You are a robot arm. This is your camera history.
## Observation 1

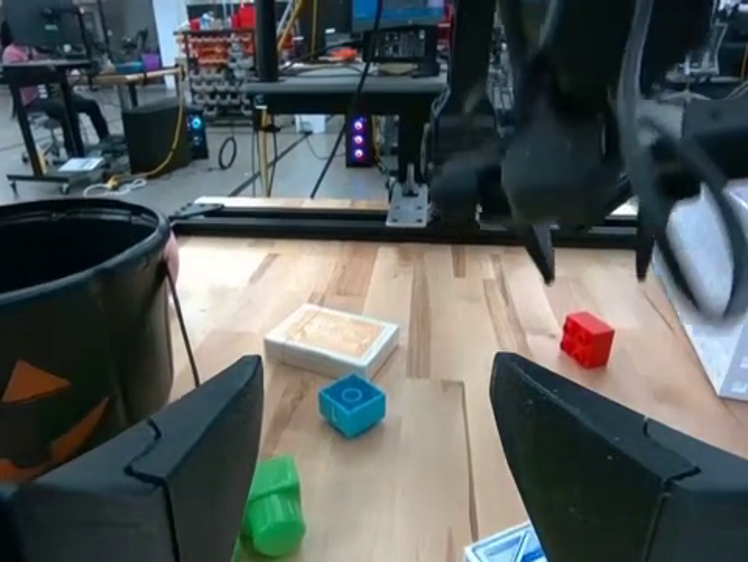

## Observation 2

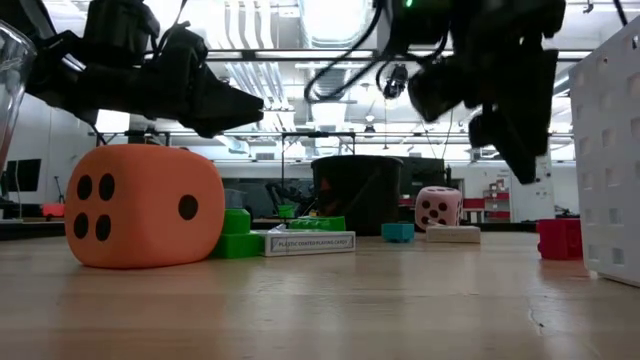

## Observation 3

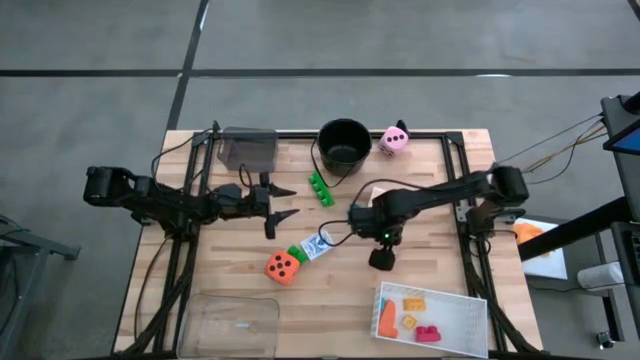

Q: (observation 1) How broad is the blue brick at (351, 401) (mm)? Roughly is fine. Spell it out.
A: forty millimetres
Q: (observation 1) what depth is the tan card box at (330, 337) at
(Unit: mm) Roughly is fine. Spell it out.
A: four hundred five millimetres
